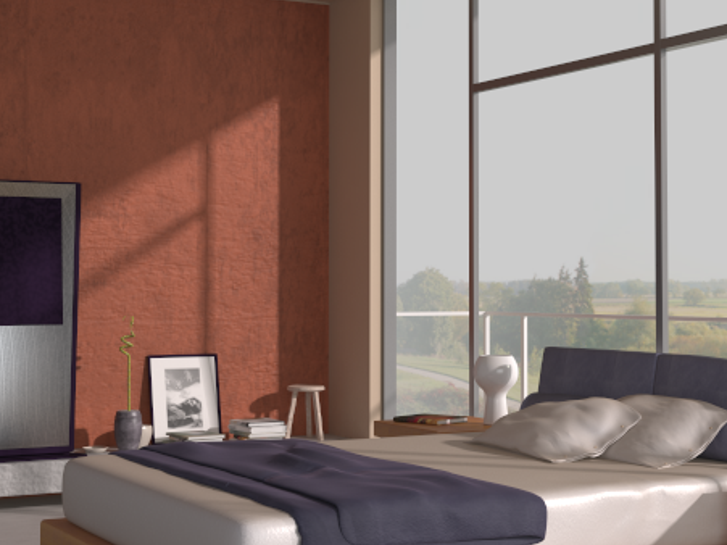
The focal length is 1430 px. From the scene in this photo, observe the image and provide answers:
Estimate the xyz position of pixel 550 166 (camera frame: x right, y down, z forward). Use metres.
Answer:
(3.38, -1.91, 25.68)

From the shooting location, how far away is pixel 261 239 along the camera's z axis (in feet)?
30.6

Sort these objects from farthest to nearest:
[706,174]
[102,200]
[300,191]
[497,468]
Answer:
[706,174] → [300,191] → [102,200] → [497,468]

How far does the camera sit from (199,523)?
14.6 feet

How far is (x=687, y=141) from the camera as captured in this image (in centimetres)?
2521

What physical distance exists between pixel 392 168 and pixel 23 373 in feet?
8.58

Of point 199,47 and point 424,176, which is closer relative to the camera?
point 199,47

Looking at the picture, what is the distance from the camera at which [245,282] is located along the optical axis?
30.4 feet

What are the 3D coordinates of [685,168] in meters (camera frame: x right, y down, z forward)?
(5.74, -1.85, 25.21)

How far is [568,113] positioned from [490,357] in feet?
62.9

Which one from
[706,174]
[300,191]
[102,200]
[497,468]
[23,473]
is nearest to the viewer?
[497,468]

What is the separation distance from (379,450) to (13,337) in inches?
119

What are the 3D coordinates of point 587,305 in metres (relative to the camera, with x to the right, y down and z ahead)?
(4.02, 0.59, 25.52)

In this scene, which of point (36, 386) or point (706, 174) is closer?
point (36, 386)

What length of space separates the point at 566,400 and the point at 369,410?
286 centimetres

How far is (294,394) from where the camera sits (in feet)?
30.1

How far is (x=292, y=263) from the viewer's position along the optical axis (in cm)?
944

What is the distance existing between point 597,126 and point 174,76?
1738cm

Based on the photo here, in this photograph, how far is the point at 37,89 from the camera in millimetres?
8658

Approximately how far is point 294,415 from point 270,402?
20 centimetres

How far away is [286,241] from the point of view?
9.42 metres

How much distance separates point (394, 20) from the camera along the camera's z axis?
9128mm

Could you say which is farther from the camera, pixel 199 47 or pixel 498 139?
pixel 498 139
